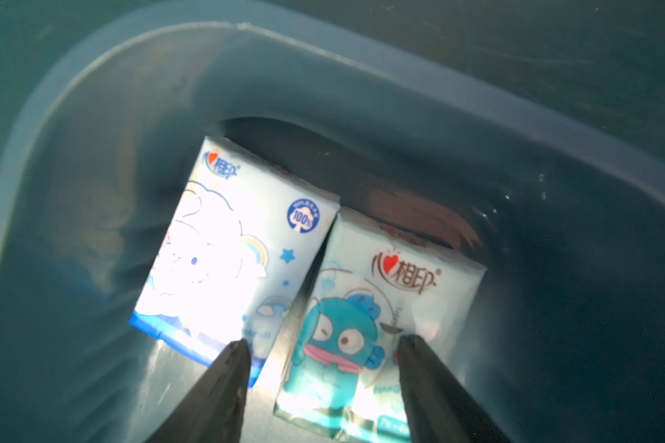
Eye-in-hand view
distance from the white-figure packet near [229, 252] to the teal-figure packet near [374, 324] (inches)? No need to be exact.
Straight line: 2 in.
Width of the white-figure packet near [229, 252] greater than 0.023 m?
yes
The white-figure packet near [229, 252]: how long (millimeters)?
66 mm end to end.
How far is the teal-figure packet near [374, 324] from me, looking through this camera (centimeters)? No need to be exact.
Estimated at 9 cm.
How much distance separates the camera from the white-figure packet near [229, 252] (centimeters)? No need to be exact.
Depth: 9 cm.
